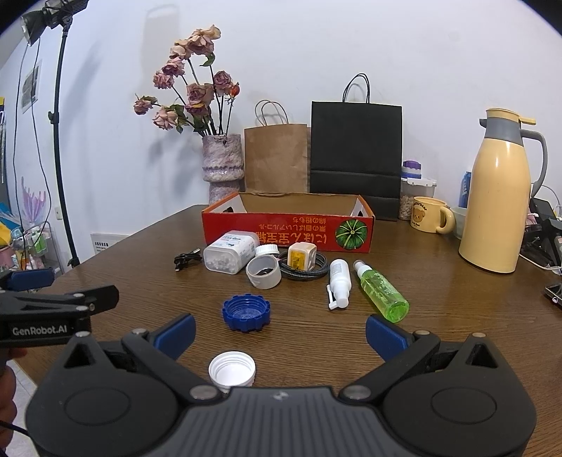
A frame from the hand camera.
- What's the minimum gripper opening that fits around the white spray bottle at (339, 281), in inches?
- 1.3 in.
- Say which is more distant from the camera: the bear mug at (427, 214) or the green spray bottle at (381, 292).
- The bear mug.
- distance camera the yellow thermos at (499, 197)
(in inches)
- 13.7 in.
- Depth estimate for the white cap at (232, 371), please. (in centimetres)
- 21.3 cm.
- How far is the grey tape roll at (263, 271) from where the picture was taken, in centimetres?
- 39.0 cm.
